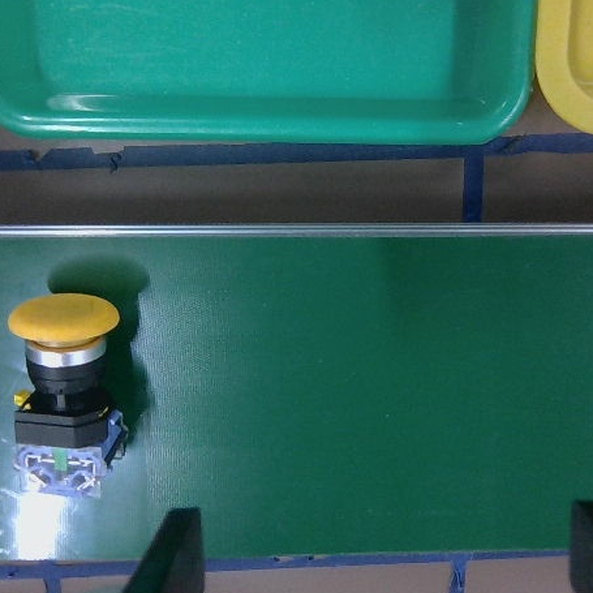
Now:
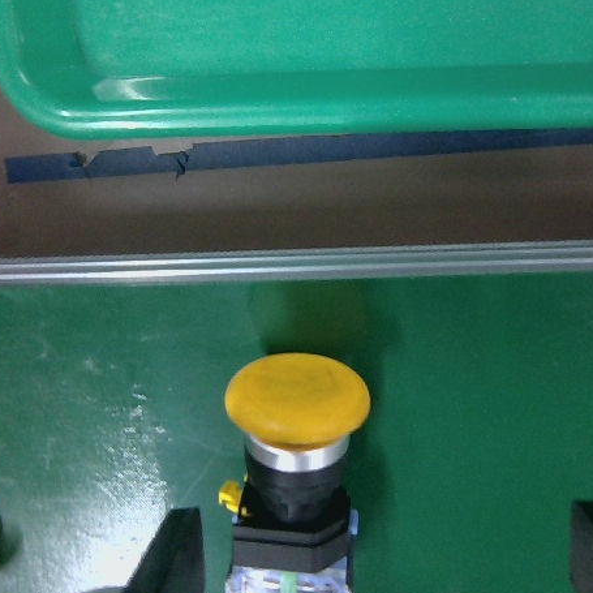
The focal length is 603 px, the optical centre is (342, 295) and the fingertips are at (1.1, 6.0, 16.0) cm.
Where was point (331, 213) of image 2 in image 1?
[229, 203]
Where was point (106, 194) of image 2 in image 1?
[53, 183]
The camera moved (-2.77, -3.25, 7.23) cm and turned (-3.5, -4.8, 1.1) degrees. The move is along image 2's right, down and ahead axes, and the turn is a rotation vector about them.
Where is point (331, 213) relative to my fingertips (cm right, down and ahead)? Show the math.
Same point in image 1: (229, 203)
Lens distortion: small
Corrected for the turn = (229, 203) rotated by (3.5, 4.8, -1.1) degrees = (278, 168)
Parallax in x = 278 - 331 = -53 px
Pixels from centre = 278 - 342 = -64 px
Depth = (focal length * move right - pixels from centre * move ahead) / parallax = (603 * (-2.77) - (-64) * 7.23) / (-53) = (-1670.31 - (-462.72)) / (-53) = -1207.59 / (-53) = 22.8 cm
Right of the camera = (x - centre x) * depth / focal length = (331 - 342) * 22.8 / 603 = -0.4 cm
Down from the camera = (y - centre y) * depth / focal length = (213 - 295) * 22.8 / 603 = -3.1 cm
From the fingertips = (right, down, depth) - fingertips = (-0.4, -3.1, 22.8) - (1.1, 6.0, 16.0) = (-1.5, -9.1, 6.8) cm
Between the fingers? no
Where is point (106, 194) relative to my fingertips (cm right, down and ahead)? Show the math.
Same point in image 1: (53, 183)
Lens distortion: small
Corrected for the turn = (53, 183) rotated by (3.5, 4.8, -1.1) degrees = (107, 154)
Parallax in y = 154 - 194 = -40 px
Pixels from centre = 154 - 295 = -141 px
Depth = (focal length * move down - pixels from centre * move ahead) / parallax = (603 * (-3.25) - (-141) * 7.23) / (-40) = (-1959.75 - (-1019.43)) / (-40) = -940.32 / (-40) = 23.5 cm
Right of the camera = (x - centre x) * depth / focal length = (106 - 342) * 23.5 / 603 = -9.2 cm
Down from the camera = (y - centre y) * depth / focal length = (194 - 295) * 23.5 / 603 = -3.9 cm
From the fingertips = (right, down, depth) - fingertips = (-9.2, -3.9, 23.5) - (1.1, 6.0, 16.0) = (-10.3, -9.9, 7.5) cm
Between the fingers? no
